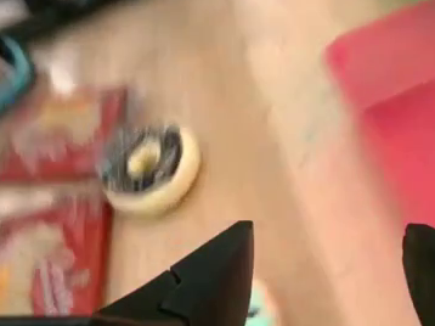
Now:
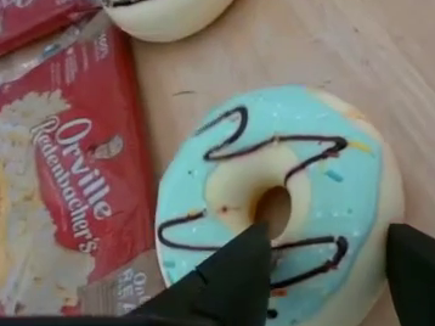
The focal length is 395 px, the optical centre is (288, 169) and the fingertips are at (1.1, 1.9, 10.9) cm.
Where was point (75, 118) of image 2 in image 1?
[66, 251]
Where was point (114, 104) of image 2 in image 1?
[92, 249]
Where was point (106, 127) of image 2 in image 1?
[82, 262]
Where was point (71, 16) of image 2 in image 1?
[83, 177]
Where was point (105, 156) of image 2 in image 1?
[77, 281]
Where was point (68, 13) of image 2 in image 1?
[82, 175]
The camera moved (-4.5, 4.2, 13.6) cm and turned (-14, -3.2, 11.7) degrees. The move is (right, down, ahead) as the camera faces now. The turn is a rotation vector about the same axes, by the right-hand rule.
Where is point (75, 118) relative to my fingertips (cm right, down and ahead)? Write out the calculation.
In image 1: (66, 251)
Lens distortion: small
Corrected for the turn = (66, 251) rotated by (14, 3.2, -11.7) degrees = (111, 191)
Disparity in y = 191 - 118 = 73 px
Pixels from centre = 191 - 169 = 22 px
Depth = (focal length * move down - pixels from centre * move ahead) / disparity = (395 * 4.2 - 22 * 13.6) / 73 = (1659 - 299.2) / 73 = 1359.8 / 73 = 18.6 cm
Right of the camera = (x - centre x) * depth / focal length = (75 - 288) * 18.6 / 395 = -10.0 cm
Down from the camera = (y - centre y) * depth / focal length = (118 - 169) * 18.6 / 395 = -2.4 cm
Offset = (right, down, depth) - fingertips = (-10.0, -2.4, 18.6) - (1.1, 1.9, 10.9) = (-11.1, -4.3, 7.7) cm
Between the fingers? no
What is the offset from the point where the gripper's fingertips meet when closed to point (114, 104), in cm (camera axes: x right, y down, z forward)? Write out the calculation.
In image 1: (92, 249)
Lens distortion: small
Corrected for the turn = (92, 249) rotated by (14, 3.2, -11.7) degrees = (133, 185)
Disparity in y = 185 - 104 = 81 px
Pixels from centre = 185 - 169 = 16 px
Depth = (focal length * move down - pixels from centre * move ahead) / disparity = (395 * 4.2 - 16 * 13.6) / 81 = (1659 - 217.6) / 81 = 1441.4 / 81 = 17.8 cm
Right of the camera = (x - centre x) * depth / focal length = (114 - 288) * 17.8 / 395 = -7.8 cm
Down from the camera = (y - centre y) * depth / focal length = (104 - 169) * 17.8 / 395 = -2.9 cm
Offset = (right, down, depth) - fingertips = (-7.8, -2.9, 17.8) - (1.1, 1.9, 10.9) = (-8.9, -4.8, 6.9) cm
Between the fingers? no
